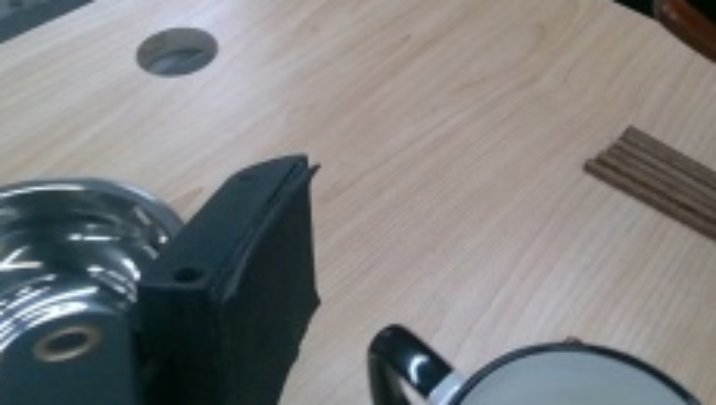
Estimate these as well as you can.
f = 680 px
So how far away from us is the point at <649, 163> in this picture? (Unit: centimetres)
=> 36.3cm
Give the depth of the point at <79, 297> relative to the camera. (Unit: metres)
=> 0.305m
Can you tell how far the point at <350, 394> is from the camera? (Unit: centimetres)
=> 29.4cm
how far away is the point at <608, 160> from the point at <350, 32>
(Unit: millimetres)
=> 192mm
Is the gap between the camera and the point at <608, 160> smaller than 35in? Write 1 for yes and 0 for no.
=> 1
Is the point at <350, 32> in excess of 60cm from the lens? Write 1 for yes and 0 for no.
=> 0
